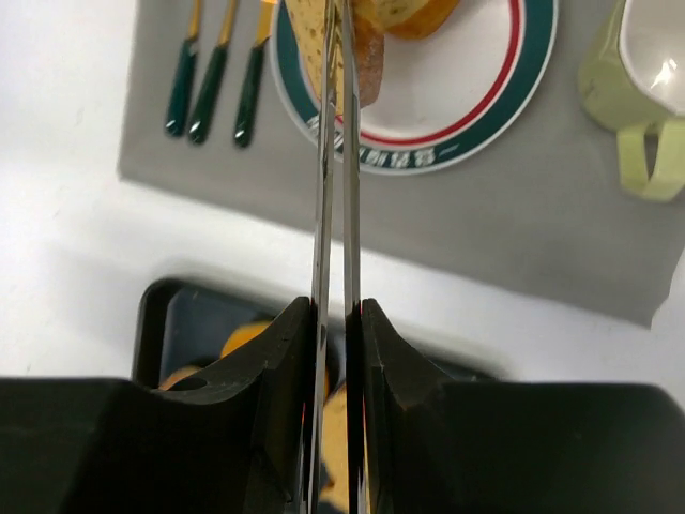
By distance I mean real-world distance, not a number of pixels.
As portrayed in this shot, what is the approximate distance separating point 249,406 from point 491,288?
0.288 meters

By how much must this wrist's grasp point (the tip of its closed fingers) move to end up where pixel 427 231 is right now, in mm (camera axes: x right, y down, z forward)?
(64, -36, 176)

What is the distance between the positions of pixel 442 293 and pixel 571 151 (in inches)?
5.52

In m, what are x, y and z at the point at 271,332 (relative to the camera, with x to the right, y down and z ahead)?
(-0.021, 0.020, 0.110)

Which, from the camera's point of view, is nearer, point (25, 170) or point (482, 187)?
point (482, 187)

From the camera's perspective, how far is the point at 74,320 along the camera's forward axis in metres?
0.440

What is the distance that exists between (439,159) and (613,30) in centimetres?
12.5

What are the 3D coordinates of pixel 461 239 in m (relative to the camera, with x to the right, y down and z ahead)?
(0.083, -0.011, 0.319)

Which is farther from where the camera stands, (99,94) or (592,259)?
(99,94)

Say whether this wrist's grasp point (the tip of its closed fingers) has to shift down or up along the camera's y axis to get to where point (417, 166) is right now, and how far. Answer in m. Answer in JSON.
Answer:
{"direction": "up", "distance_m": 0.083}

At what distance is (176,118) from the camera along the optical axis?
361 mm

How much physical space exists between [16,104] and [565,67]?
0.505 meters

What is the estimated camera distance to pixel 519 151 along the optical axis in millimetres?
303

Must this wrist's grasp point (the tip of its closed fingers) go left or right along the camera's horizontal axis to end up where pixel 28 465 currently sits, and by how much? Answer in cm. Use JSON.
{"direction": "left", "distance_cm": 1.8}

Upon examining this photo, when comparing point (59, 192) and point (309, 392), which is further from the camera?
point (59, 192)

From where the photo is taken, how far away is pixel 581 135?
0.962ft

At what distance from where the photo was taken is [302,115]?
0.323 meters

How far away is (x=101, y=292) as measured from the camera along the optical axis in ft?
1.398

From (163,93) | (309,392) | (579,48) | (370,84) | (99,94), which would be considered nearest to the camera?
(309,392)

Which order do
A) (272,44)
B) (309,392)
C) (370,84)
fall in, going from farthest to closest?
(272,44) → (370,84) → (309,392)

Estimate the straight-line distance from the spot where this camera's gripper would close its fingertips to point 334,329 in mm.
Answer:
217

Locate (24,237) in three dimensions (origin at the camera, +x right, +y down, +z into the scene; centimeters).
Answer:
(-34.9, -1.8, 44.2)

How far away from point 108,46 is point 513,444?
472mm

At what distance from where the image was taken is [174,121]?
0.361 m

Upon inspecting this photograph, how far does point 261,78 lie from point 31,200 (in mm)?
288

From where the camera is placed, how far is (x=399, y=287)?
0.346 meters

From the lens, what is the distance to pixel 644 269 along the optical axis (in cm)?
29.5
